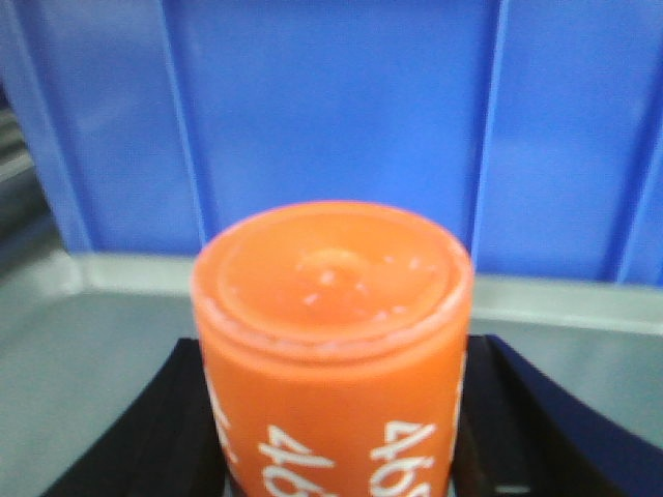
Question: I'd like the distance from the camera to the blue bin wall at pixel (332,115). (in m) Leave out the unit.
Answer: 0.237

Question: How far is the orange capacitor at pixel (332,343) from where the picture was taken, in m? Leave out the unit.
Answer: 0.066

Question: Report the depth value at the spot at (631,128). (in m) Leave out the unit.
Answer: 0.219

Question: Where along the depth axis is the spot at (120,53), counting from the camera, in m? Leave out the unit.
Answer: 0.232

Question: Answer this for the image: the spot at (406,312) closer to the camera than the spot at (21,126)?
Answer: yes

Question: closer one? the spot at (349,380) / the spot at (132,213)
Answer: spot at (349,380)

